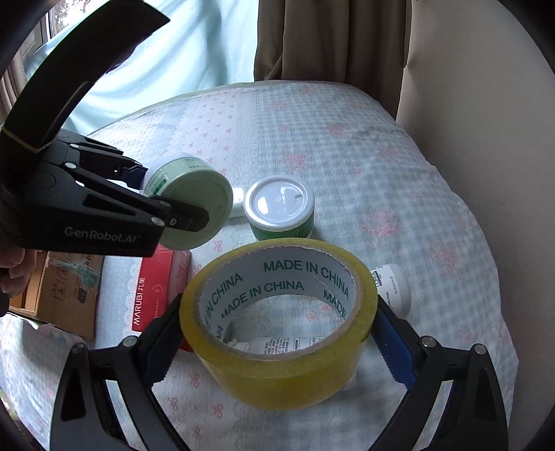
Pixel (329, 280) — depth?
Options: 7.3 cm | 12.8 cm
12.8 cm
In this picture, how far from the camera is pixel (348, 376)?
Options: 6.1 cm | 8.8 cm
8.8 cm
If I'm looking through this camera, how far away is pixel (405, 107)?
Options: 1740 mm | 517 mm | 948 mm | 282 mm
517 mm
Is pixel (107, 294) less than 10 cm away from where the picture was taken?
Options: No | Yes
No
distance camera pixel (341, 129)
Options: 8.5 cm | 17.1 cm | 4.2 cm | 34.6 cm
34.6 cm
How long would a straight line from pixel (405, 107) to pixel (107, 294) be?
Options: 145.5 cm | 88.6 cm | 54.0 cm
88.6 cm
